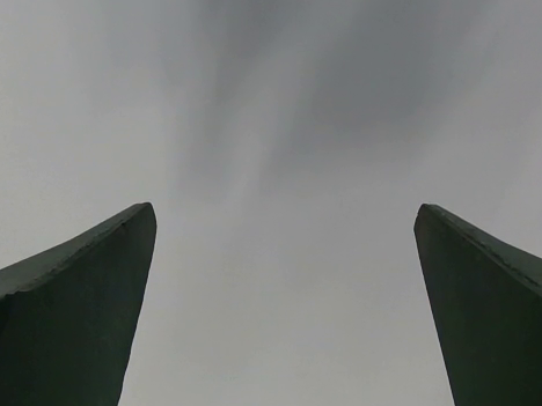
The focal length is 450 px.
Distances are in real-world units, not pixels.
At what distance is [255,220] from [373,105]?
0.262 feet

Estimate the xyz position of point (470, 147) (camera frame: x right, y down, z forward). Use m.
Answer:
(0.092, -0.026, 0.201)

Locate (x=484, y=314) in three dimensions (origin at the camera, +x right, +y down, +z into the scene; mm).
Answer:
(48, 25, 99)

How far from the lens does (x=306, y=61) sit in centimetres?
18.9

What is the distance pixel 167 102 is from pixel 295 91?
5.8 centimetres

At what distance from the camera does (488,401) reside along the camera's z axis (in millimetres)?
99

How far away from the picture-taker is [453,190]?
0.211 metres

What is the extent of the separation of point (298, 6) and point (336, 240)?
11.2cm

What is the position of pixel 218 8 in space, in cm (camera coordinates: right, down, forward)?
(-2.1, -8.0, 18.1)

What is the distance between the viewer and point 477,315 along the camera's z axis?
103 mm

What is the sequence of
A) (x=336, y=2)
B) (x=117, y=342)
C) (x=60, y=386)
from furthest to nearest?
(x=336, y=2), (x=117, y=342), (x=60, y=386)

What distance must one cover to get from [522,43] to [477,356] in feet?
0.457

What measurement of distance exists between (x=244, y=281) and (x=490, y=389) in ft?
0.523

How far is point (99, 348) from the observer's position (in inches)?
4.17

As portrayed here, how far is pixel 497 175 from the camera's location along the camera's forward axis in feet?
0.678

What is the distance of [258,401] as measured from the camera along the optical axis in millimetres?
290

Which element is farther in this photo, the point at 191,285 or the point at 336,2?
the point at 191,285

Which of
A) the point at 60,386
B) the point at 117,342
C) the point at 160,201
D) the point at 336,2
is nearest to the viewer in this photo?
the point at 60,386

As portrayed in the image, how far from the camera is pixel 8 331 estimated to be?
2.78 inches

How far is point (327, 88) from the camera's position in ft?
0.633

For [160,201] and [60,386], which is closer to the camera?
[60,386]

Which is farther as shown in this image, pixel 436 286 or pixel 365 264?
pixel 365 264
